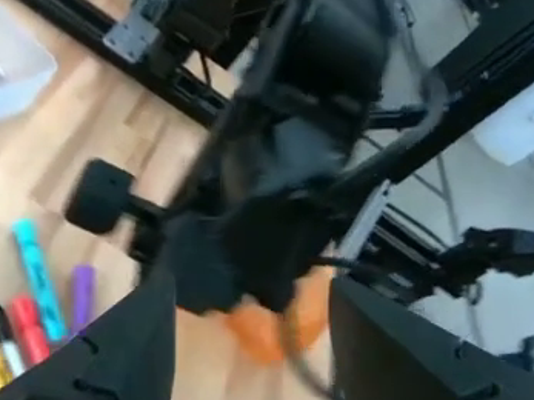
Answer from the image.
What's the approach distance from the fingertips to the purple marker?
333 mm.
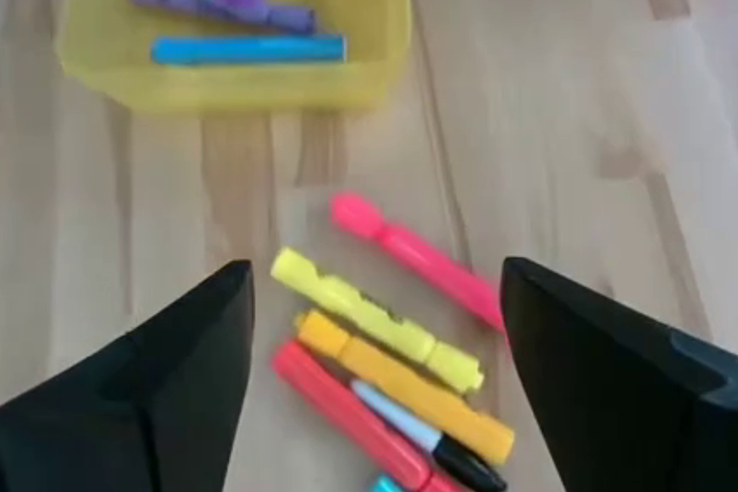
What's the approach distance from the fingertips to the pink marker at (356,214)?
187 mm.
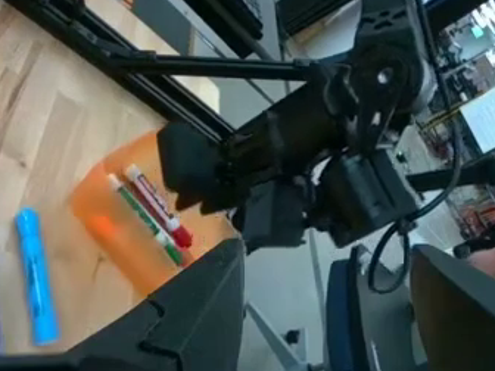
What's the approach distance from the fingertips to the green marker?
376 mm.
